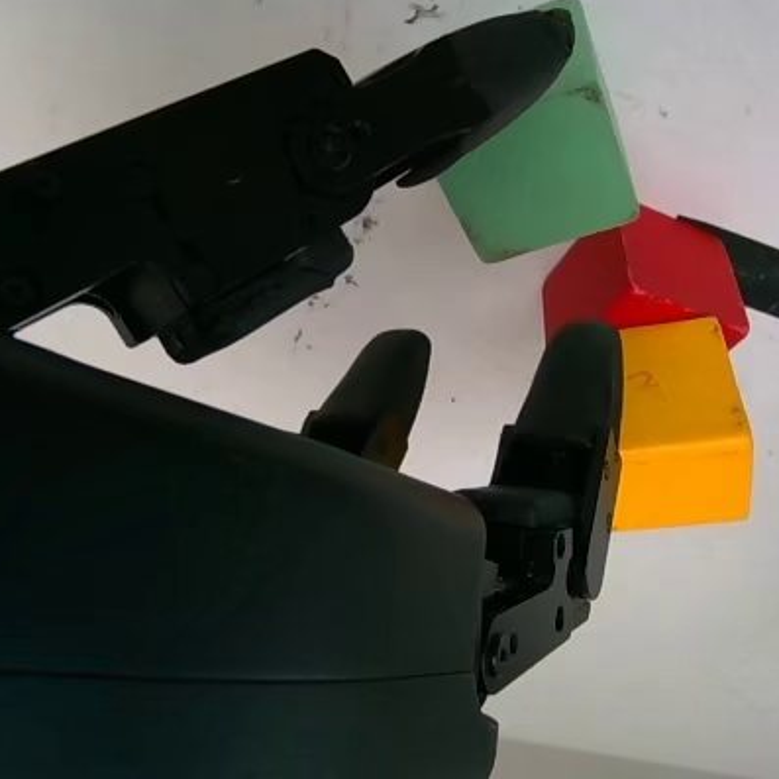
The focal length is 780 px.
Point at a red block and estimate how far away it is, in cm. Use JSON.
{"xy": [644, 273], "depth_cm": 23.8}
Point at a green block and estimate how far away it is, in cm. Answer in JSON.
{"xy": [546, 157], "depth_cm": 20.0}
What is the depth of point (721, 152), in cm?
25.3
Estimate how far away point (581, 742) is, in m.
0.73
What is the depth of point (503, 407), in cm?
35.7
